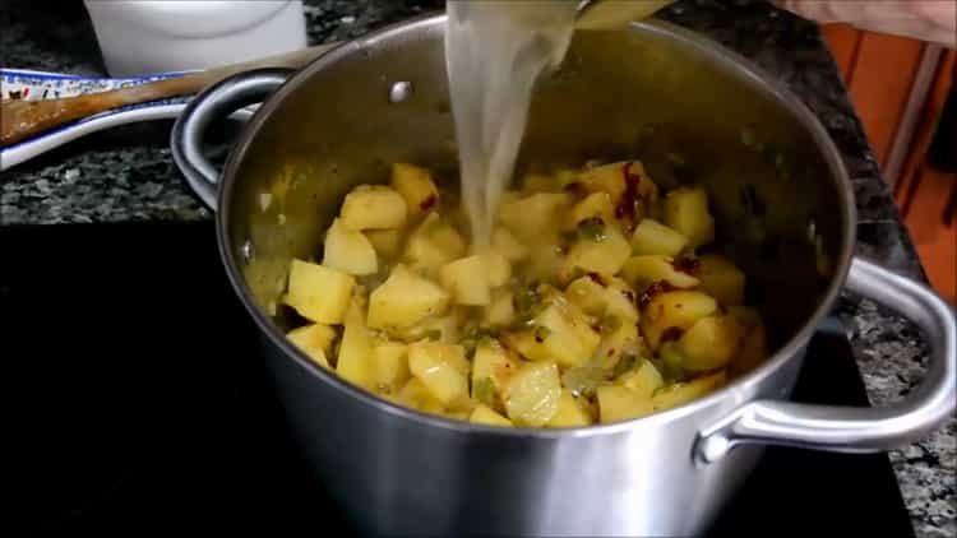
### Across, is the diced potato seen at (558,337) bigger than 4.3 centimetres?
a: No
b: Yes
a

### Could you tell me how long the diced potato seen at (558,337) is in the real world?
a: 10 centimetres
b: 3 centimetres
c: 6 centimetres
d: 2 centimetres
b

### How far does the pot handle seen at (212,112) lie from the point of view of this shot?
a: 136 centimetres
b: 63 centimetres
b

